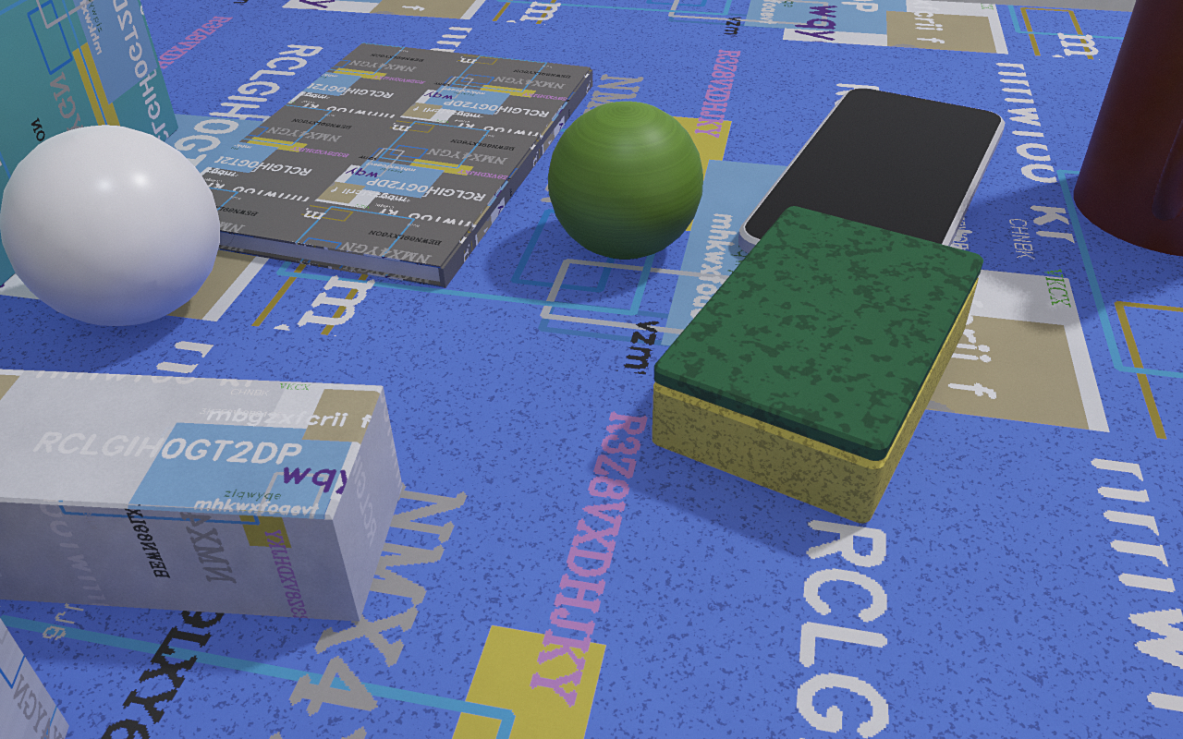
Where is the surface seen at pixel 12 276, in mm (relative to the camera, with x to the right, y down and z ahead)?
(-217, -35, 375)

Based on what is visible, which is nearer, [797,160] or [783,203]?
[783,203]

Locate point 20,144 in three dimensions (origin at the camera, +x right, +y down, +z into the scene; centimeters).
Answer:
(-21.2, -8.4, 37.1)

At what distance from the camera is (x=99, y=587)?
9.88 inches

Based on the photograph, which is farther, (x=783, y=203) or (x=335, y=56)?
(x=335, y=56)

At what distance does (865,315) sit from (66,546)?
223 millimetres

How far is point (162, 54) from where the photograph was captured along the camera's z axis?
0.540m

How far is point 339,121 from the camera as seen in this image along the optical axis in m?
0.451

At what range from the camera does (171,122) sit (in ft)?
1.516

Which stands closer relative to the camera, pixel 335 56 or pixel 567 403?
pixel 567 403

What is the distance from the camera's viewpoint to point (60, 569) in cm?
24.7

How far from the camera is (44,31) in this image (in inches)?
14.85

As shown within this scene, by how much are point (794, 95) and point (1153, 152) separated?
0.173 metres

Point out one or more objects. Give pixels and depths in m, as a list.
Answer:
- phone [886,166]: 0.413 m
- ball [625,180]: 0.338 m

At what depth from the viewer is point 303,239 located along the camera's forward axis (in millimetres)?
374

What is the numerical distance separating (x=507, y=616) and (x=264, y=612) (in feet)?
0.201

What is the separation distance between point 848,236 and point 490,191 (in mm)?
146

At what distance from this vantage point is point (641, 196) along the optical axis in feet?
1.114
